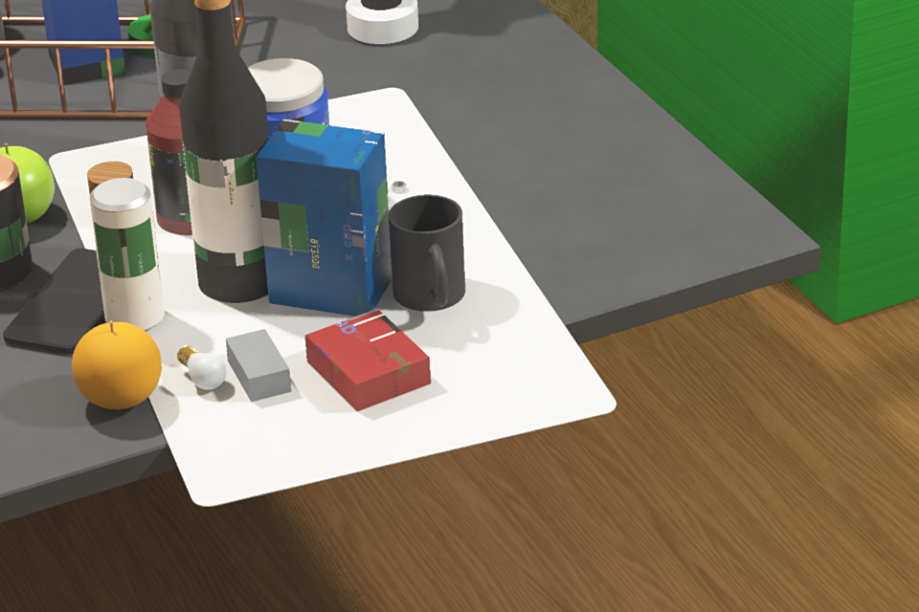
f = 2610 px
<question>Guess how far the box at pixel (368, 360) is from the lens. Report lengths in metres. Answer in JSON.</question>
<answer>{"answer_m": 2.22}</answer>
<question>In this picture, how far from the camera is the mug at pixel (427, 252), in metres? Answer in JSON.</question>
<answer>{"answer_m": 2.30}</answer>
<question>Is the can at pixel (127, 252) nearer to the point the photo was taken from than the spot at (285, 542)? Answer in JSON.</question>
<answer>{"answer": true}</answer>
